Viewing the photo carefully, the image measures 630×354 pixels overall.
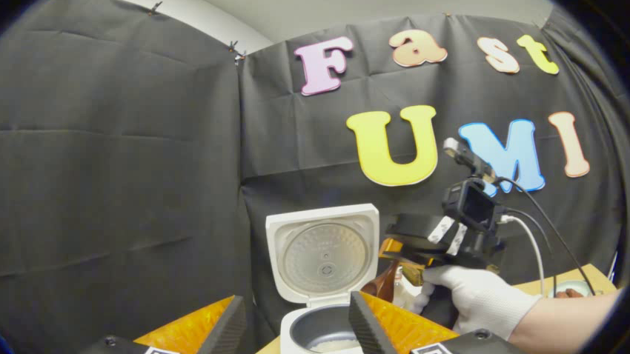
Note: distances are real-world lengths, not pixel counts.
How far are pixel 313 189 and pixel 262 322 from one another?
78.9 centimetres

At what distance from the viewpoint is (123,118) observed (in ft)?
1.835

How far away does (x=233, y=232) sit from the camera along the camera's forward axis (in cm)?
93.4

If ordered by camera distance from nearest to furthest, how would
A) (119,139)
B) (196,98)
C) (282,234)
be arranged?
(282,234) → (119,139) → (196,98)

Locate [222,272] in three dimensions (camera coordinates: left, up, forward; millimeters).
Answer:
(365, -435, 823)

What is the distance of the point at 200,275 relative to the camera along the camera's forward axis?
0.726m

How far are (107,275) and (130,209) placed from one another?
9.88 inches

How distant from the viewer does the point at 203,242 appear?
0.781 meters

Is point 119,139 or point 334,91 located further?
point 334,91

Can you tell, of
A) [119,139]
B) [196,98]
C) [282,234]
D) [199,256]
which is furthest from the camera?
[196,98]

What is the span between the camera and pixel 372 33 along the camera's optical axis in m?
0.939

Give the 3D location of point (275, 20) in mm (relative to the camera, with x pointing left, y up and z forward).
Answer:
(383, 1995, 2067)

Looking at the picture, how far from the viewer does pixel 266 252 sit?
979 mm

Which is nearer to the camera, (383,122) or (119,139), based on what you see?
(119,139)

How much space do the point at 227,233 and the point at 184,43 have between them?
1.020 metres

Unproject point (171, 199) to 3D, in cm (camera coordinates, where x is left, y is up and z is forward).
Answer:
(48.9, -8.3, 70.1)

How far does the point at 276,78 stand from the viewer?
43.00 inches

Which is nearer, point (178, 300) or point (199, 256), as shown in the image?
point (178, 300)

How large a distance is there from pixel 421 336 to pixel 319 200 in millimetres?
874

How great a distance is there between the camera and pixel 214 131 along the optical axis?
949 mm

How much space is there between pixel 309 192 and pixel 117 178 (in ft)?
2.370

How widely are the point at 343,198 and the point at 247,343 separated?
35.29 inches

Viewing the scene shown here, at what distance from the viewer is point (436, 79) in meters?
0.813
